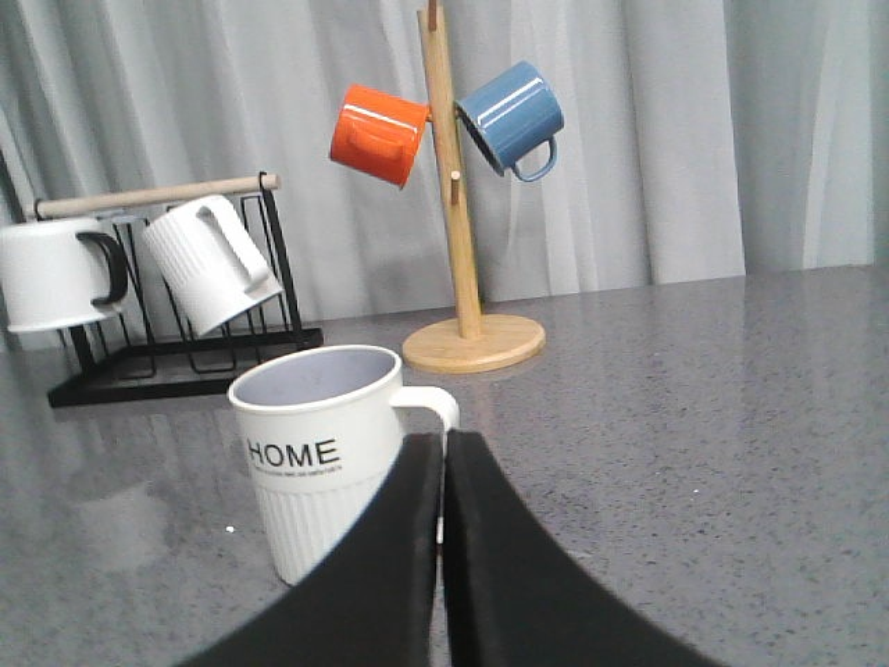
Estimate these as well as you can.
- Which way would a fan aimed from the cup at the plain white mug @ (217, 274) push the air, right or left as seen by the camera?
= left
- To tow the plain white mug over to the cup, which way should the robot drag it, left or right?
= right
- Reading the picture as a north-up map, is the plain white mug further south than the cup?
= yes
